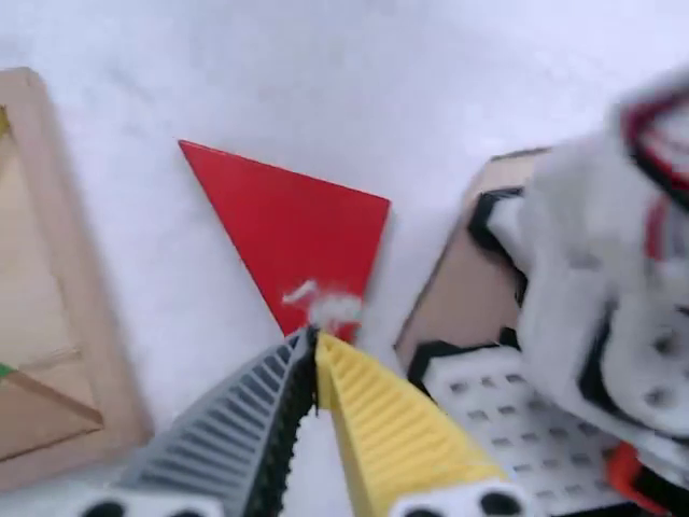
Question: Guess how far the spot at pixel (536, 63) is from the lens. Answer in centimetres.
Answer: Approximately 15.3 centimetres.

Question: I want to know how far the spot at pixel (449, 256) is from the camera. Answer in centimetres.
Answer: Approximately 15.5 centimetres.

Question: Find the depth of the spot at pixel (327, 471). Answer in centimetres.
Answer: Approximately 15.7 centimetres.

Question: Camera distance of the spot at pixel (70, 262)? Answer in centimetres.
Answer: Approximately 14.8 centimetres.

